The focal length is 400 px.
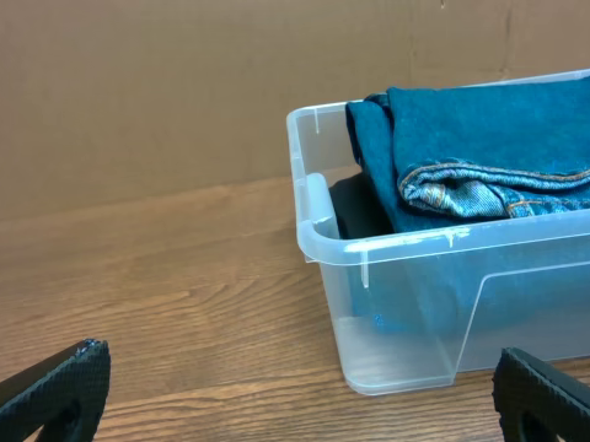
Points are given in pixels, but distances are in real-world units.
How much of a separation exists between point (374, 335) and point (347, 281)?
0.05 meters

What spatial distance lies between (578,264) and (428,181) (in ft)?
0.30

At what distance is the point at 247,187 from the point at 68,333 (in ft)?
1.00

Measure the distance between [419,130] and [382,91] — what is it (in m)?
0.31

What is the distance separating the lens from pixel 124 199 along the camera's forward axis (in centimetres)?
61.4

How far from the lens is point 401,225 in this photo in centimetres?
25.1

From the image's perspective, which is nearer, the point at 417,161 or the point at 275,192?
the point at 417,161

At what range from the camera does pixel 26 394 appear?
0.07m

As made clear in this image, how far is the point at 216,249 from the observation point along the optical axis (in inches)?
17.94

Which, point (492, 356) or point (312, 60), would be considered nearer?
point (492, 356)

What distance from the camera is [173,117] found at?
558mm

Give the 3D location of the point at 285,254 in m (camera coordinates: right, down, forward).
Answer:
(-0.010, 0.036, 0.428)

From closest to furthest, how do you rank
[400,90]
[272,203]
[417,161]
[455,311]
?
[455,311], [417,161], [400,90], [272,203]

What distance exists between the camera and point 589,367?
0.856ft

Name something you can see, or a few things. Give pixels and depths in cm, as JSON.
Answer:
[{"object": "cardboard wall", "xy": [151, 85], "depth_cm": 53.3}, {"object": "jeans", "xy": [520, 135], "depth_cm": 28.8}, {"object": "container", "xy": [398, 321], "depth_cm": 23.1}]

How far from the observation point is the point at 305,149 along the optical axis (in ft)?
1.42

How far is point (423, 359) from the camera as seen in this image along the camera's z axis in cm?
25.4

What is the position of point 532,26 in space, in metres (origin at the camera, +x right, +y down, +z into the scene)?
(0.339, -0.277, 0.558)
